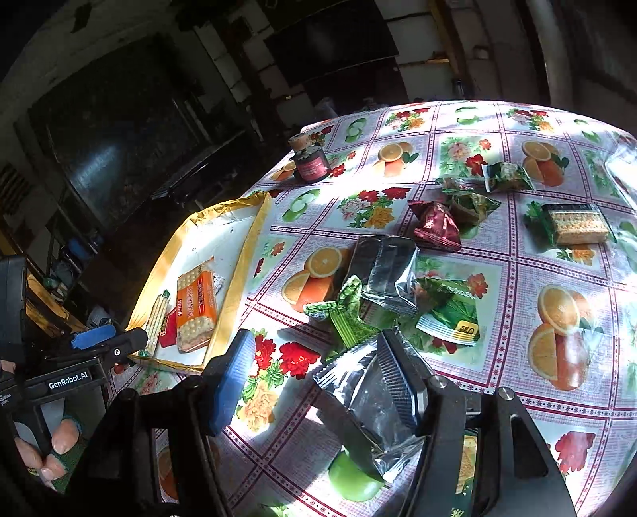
what is distance of the yellow-rimmed tray at (243, 255) to the camera
In m, please. Tell me briefly.
Somewhere near 0.283 metres.
How far does the camera sit from the maroon packet at (436, 225), in m? Tell me briefly.
Approximately 0.199 metres.
Check whether the distance from the camera to the silver packet at (366, 402) is below 0.07 metres. (yes/no)
No.
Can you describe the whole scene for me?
A table covered with a fruit-and-flower patterned cloth holds scattered snack packets, shiny silver pouches, a small jar and a gold-edged tray. Black gripper jaws with blue pads reach in from the bottom of the picture. The room behind the table is dim and cluttered.
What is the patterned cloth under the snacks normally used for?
It is normally used to cover and protect a table while making it look nice.
Estimate depth: the silver bag at (384, 275). In m, please. Tell me briefly.
About 0.192 metres from the camera.
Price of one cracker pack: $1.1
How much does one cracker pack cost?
One cracker pack costs $1.1.
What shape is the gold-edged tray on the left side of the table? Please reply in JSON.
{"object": "gold-edged tray", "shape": "rectangular"}
